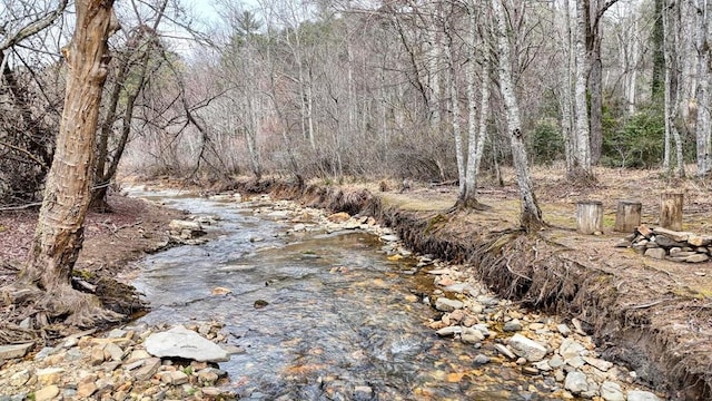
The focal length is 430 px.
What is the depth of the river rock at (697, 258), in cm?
438.7
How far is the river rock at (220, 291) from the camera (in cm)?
620.3
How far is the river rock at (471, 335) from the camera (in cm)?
451.6
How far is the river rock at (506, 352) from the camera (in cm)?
417.6
